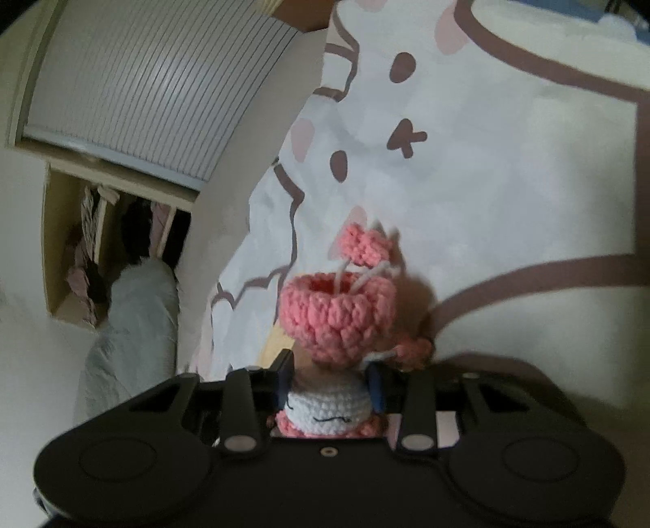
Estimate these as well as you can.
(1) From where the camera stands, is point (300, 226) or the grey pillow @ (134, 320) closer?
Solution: point (300, 226)
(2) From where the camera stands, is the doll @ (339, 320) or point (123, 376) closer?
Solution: doll @ (339, 320)
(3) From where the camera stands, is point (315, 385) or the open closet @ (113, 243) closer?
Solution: point (315, 385)
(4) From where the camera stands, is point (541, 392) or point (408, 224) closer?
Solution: point (541, 392)
